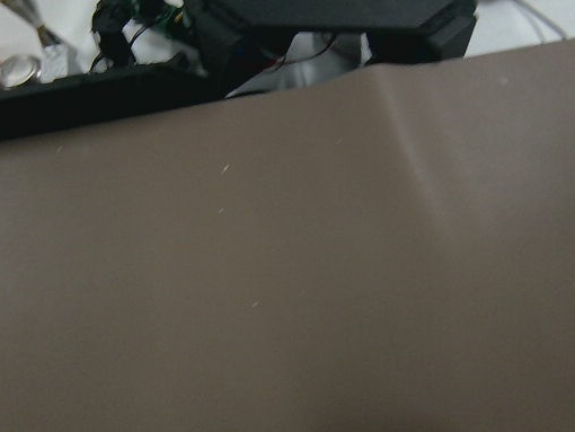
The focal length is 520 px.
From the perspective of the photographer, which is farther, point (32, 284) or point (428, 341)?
point (32, 284)

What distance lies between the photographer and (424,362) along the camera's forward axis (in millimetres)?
388

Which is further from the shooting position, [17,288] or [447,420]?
[17,288]

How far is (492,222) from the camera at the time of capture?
1.393 ft

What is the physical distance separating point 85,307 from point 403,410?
0.264 m

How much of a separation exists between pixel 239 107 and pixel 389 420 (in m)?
0.299

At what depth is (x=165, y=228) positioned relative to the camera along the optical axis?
451 mm

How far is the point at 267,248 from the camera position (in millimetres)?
435

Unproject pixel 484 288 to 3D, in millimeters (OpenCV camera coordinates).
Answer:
(154, 56, 405)

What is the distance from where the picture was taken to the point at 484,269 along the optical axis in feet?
1.347

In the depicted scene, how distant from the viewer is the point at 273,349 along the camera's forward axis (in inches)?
15.86

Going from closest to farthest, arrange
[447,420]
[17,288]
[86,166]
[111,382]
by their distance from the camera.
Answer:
[447,420] → [111,382] → [17,288] → [86,166]

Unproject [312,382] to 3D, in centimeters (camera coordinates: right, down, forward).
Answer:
(1.9, 12.6, 39.0)

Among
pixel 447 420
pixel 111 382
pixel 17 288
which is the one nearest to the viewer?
pixel 447 420

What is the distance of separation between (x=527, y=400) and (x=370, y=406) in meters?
0.113

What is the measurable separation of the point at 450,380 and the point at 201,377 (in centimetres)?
18.8

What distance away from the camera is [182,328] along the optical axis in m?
0.416

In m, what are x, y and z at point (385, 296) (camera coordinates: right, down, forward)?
(0.077, 0.063, 0.410)

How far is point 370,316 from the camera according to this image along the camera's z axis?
1.330ft

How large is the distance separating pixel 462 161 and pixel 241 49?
235mm

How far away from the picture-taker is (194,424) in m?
0.387

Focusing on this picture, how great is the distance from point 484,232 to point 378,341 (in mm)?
124

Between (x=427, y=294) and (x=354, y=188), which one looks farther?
(x=354, y=188)
